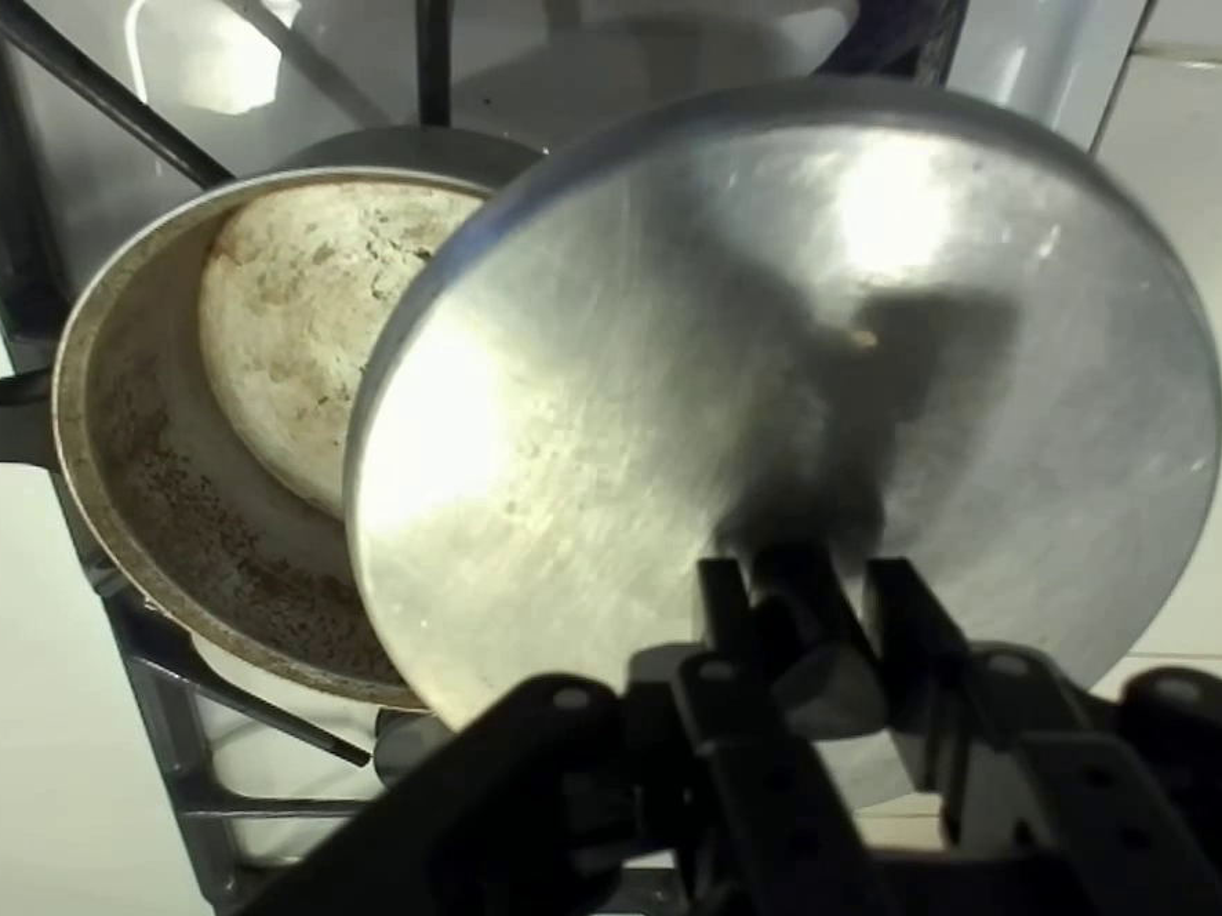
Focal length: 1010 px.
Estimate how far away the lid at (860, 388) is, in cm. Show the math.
True span ≈ 13.4 cm
Edges: (354, 421), (1218, 365)
Span in pixels = √((1218 − 354)² + (421 − 365)²) = 866 px
Depth = focal length × true span ÷ span in pixels = 1010 × 13.4 ÷ 866 = 15.6 cm
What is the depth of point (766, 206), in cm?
13.7
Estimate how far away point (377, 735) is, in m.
0.43
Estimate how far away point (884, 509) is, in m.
0.17
